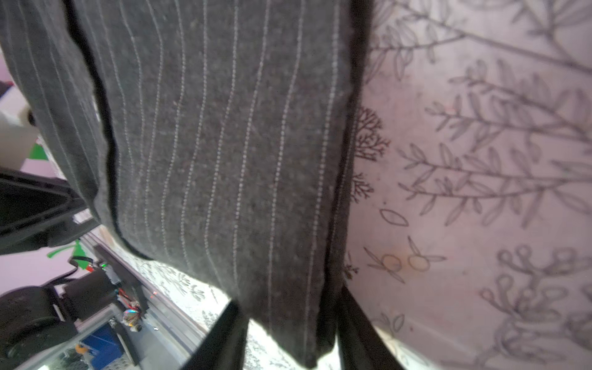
Measured from the camera, the farther of point (396, 349) and point (389, 178) is point (396, 349).
From the lens, point (111, 72) is about 8.1 cm away.
The distance separating point (111, 72) and point (157, 277) is roughly 25.5 cm.
Measured from the camera, point (244, 158) is 6.9 cm away.
